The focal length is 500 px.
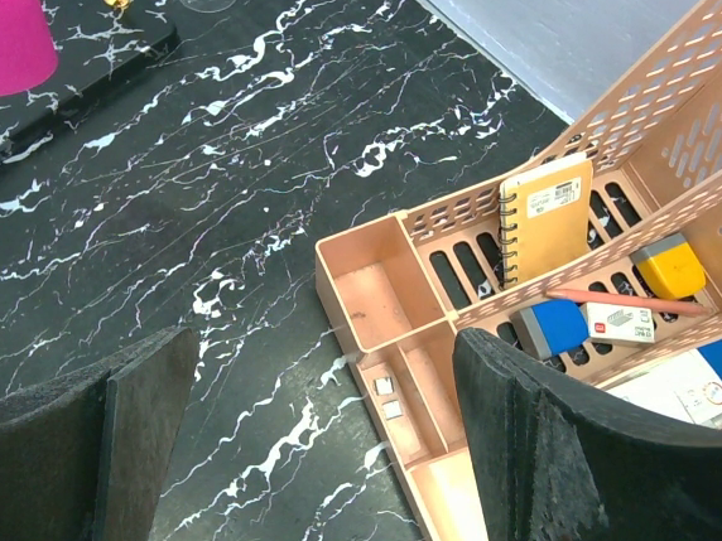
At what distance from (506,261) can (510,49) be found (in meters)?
0.259

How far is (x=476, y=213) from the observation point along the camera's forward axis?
421 millimetres

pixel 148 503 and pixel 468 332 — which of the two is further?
pixel 468 332

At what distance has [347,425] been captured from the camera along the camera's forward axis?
38.3cm

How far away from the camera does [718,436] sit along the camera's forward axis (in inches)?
2.49

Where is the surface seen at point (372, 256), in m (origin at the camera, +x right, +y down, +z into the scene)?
(0.010, -0.011, 0.408)

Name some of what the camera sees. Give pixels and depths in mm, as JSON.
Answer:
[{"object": "salmon-pink organiser", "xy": [371, 283], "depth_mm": 422}, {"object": "notebook", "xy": [548, 220], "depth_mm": 395}]

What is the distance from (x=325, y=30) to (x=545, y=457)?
0.524 m

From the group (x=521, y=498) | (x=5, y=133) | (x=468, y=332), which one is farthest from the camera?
(x=5, y=133)

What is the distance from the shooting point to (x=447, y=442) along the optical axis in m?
0.374

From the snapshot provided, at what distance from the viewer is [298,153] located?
46.6 centimetres

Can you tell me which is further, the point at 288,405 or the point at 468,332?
the point at 288,405

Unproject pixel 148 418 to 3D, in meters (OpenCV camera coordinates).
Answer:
(-0.050, 0.035, 0.114)

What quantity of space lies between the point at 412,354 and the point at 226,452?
161 mm

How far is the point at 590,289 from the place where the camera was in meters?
0.440

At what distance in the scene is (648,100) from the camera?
354 millimetres

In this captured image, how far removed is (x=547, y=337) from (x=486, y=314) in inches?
1.97

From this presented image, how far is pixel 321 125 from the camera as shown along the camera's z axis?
0.480m
